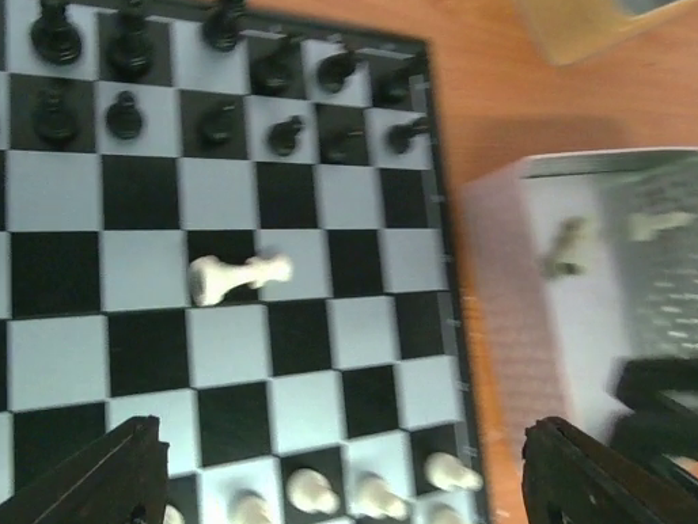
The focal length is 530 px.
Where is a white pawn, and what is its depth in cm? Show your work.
Pixel: (447, 474)
Edges: (425, 462), (477, 488)
Span in the image = √((477 - 425)² + (488 - 462)²) = 58 px
Physical span ≈ 2.6 cm
Distance = focal length · physical span / span in the image = 530 · 2.6 / 58 = 23.8 cm
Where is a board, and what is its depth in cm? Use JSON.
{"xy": [59, 327], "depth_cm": 19.5}
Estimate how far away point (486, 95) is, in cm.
32.9
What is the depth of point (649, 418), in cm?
14.9
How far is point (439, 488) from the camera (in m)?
0.248
